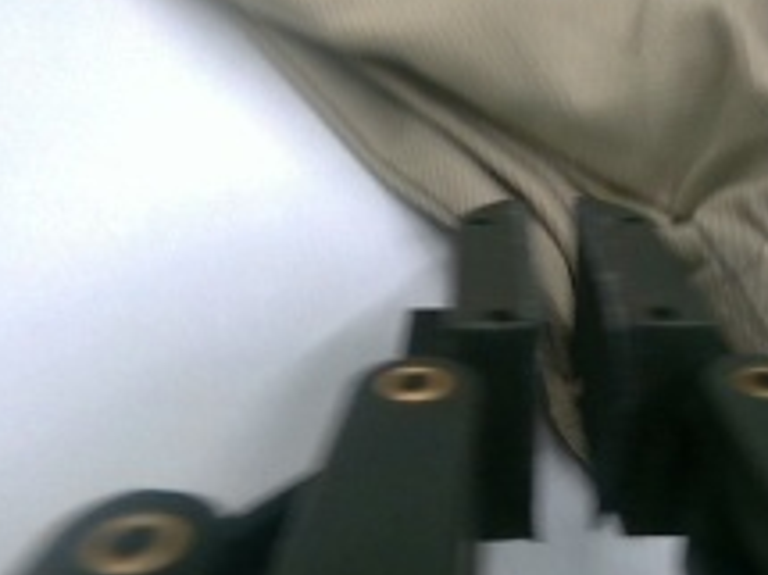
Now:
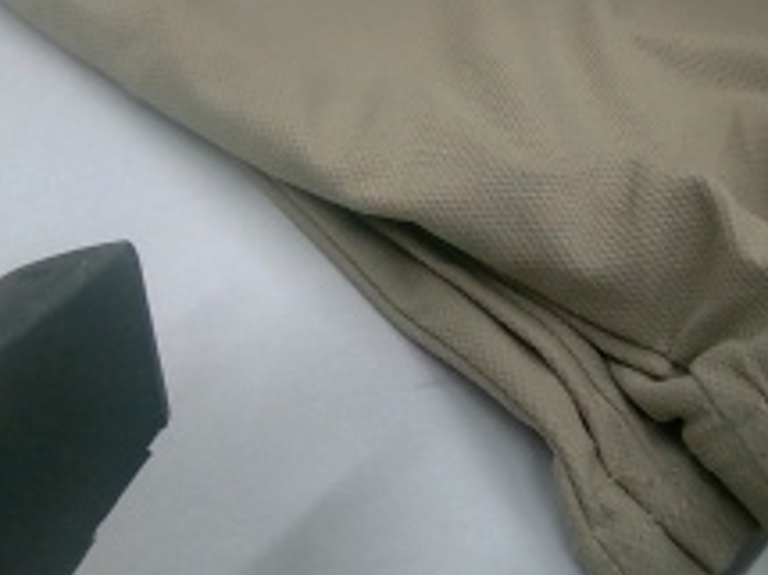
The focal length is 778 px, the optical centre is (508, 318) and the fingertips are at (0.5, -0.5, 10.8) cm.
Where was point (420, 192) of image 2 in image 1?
[405, 20]
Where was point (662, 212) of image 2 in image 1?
[671, 41]
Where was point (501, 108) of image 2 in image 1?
out of view
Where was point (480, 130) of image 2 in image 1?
out of view
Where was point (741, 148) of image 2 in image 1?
out of view
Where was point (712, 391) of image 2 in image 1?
[713, 238]
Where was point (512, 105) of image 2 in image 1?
out of view
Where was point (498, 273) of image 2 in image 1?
[489, 114]
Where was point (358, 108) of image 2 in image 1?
out of view
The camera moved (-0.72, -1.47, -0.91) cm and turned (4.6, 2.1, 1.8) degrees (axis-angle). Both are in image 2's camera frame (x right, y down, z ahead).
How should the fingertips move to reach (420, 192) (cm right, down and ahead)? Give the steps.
In image 1: (405, 20)
Lens distortion: small
Without the rotation = (405, 20) rotated by (-4.6, -2.1, -1.8) degrees = (371, 92)
Parallax in y = 92 - 192 = -100 px
Pixels from centre = 92 - 318 = -226 px
Depth = (focal length * move down - pixels from centre * move ahead) / parallax = (778 * (-1.47) - (-226) * (-0.91)) / (-100) = (-1143.66 - 205.66) / (-100) = -1349.32 / (-100) = 13.5 cm
Right of the camera = (x - centre x) * depth / focal length = (420 - 508) * 13.5 / 778 = -1.5 cm
Down from the camera = (y - centre y) * depth / focal length = (192 - 318) * 13.5 / 778 = -2.2 cm
From the fingertips = (right, down, depth) - fingertips = (-1.5, -2.2, 13.5) - (0.5, -0.5, 10.8) = (-2.0, -1.7, 2.7) cm
Between the fingers? no
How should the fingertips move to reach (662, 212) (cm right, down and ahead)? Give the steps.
In image 1: (671, 41)
Lens distortion: small
Without the rotation = (671, 41) rotated by (-4.6, -2.1, -1.8) degrees = (630, 107)
Parallax in y = 107 - 212 = -105 px
Pixels from centre = 107 - 318 = -211 px
Depth = (focal length * move down - pixels from centre * move ahead) / parallax = (778 * (-1.47) - (-211) * (-0.91)) / (-105) = (-1143.66 - 192.01) / (-105) = -1335.67 / (-105) = 12.7 cm
Right of the camera = (x - centre x) * depth / focal length = (662 - 508) * 12.7 / 778 = 2.5 cm
Down from the camera = (y - centre y) * depth / focal length = (212 - 318) * 12.7 / 778 = -1.7 cm
From the fingertips = (right, down, depth) - fingertips = (2.5, -1.7, 12.7) - (0.5, -0.5, 10.8) = (2.0, -1.2, 1.9) cm
Between the fingers? no
